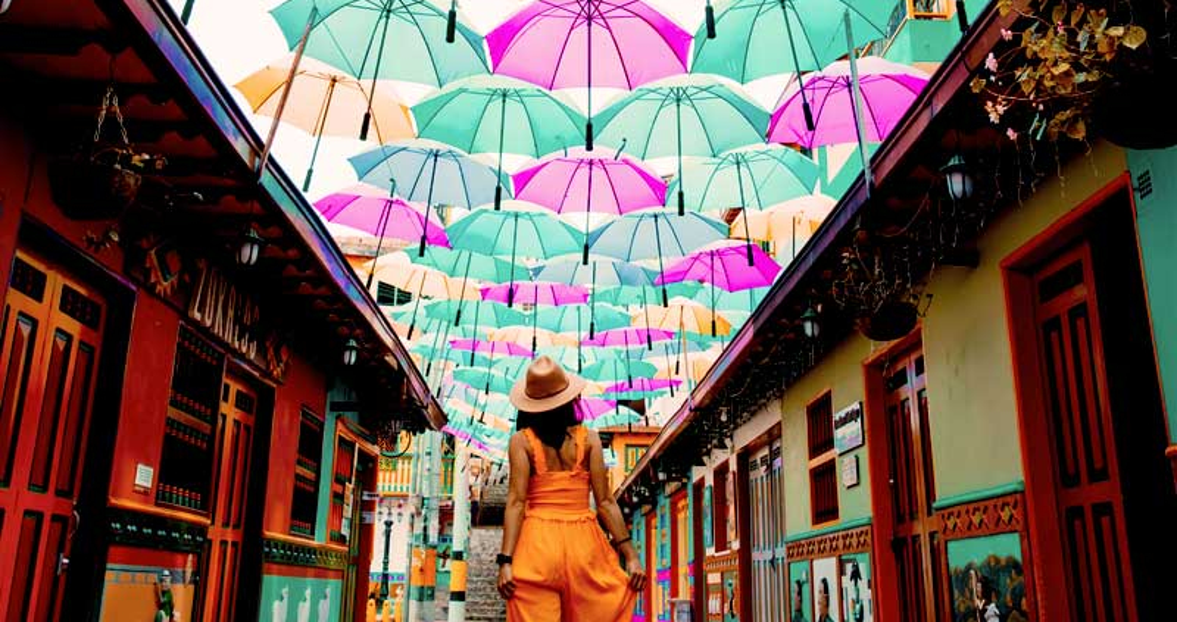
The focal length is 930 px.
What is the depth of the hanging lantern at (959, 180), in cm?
462.5
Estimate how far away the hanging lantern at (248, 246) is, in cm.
594.5
